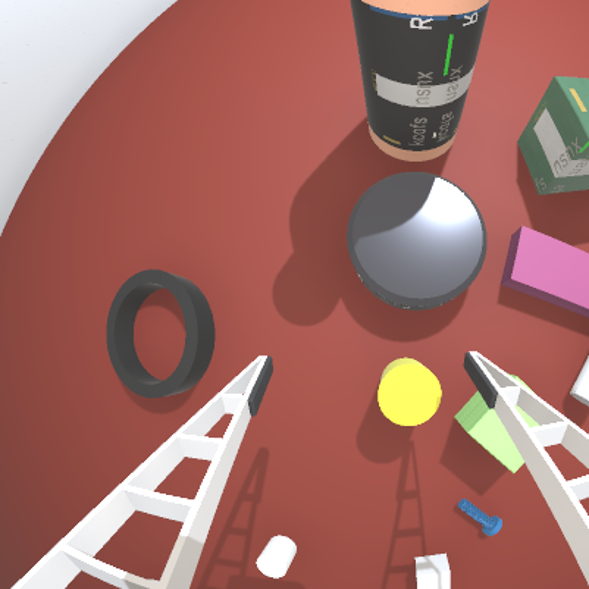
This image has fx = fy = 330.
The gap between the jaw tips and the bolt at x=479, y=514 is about 6.2 inches.
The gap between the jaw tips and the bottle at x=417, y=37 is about 5.7 inches.
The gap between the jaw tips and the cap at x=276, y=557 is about 6.8 inches.
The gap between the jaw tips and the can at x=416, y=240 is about 3.4 inches.
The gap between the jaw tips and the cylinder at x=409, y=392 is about 1.6 inches.
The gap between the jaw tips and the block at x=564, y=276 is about 5.8 inches.
